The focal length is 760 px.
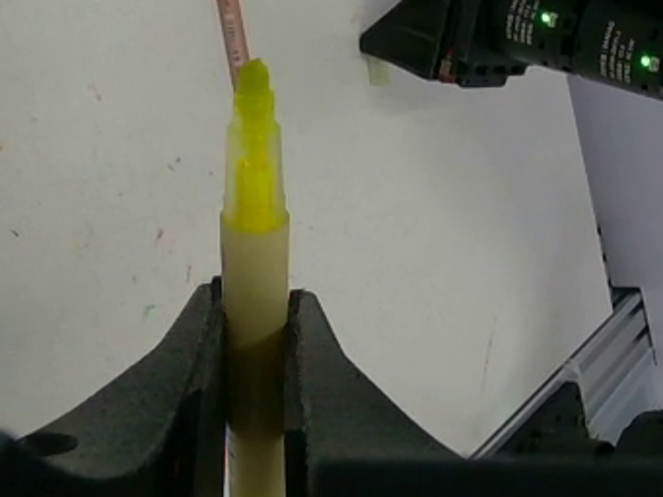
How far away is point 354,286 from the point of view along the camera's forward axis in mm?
504

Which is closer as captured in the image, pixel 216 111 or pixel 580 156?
pixel 216 111

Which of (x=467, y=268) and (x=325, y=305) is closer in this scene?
(x=325, y=305)

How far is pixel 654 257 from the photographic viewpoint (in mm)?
819

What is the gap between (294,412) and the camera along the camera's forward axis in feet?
0.295

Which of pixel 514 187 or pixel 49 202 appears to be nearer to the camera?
pixel 49 202

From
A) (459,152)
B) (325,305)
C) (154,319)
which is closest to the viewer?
(154,319)

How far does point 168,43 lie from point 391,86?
0.192 meters

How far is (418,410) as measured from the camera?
553 mm

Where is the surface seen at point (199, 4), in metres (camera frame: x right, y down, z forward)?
(-0.074, -0.136, 0.415)

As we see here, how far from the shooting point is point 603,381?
2.519 feet

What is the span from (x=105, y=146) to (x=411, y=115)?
0.256m

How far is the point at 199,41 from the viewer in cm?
41.4

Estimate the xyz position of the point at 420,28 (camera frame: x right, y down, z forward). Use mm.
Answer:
(56, -139, 475)

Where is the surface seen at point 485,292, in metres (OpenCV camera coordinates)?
(0.123, 0.035, 0.622)

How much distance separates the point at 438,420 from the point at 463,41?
27.9 centimetres

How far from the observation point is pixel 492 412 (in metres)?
0.626

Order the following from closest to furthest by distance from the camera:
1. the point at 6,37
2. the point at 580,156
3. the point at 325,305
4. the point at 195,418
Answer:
1. the point at 195,418
2. the point at 6,37
3. the point at 325,305
4. the point at 580,156

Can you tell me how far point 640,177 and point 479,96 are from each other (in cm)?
26.7

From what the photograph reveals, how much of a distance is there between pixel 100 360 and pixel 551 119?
505 mm

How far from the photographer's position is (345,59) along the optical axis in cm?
50.4

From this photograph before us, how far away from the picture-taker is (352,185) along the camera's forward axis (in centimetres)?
50.6

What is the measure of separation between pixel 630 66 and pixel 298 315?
0.319 m
